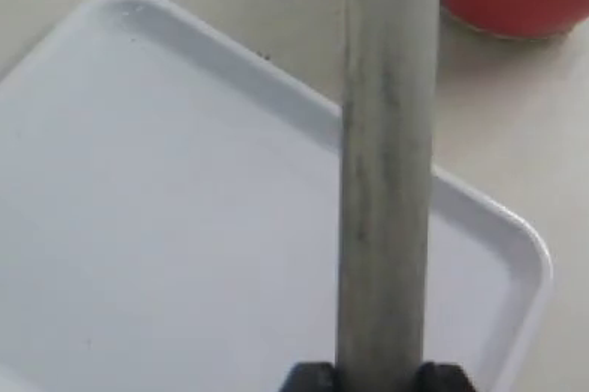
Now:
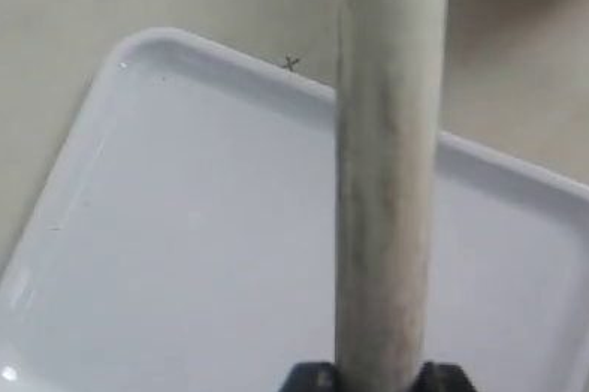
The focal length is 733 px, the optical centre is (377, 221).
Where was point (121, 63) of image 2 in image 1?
[90, 14]
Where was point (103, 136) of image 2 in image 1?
[55, 73]
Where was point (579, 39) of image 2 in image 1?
[521, 100]
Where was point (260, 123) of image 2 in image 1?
[223, 99]
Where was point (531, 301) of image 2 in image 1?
[459, 312]
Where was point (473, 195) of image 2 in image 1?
hidden
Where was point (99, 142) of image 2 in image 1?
[49, 77]
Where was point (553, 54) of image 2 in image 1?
[499, 106]
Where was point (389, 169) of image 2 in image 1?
moved
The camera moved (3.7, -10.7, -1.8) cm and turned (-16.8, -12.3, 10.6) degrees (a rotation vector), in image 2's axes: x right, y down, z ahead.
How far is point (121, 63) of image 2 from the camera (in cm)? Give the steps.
Same point in image 1: (90, 14)
Lens distortion: small
Without the rotation = (90, 14) rotated by (16.8, 12.3, -10.6) degrees = (182, -173)
Shift in y = -173 − 63 = -236 px
Pixels from centre = -173 − 221 = -394 px
Depth = (focal length × move down − pixels from centre × move ahead) / shift = (733 × (-10.7) − (-394) × (-1.8)) / (-236) = (-7843.1 − 709.2) / (-236) = -8552.3 / (-236) = 36.2 cm
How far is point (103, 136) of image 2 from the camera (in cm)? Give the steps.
Same point in image 1: (55, 73)
Lens distortion: small
Without the rotation = (55, 73) rotated by (16.8, 12.3, -10.6) degrees = (167, -99)
Shift in y = -99 − 136 = -235 px
Pixels from centre = -99 − 221 = -320 px
Depth = (focal length × move down − pixels from centre × move ahead) / shift = (733 × (-10.7) − (-320) × (-1.8)) / (-235) = (-7843.1 − 576) / (-235) = -8419.1 / (-235) = 35.8 cm
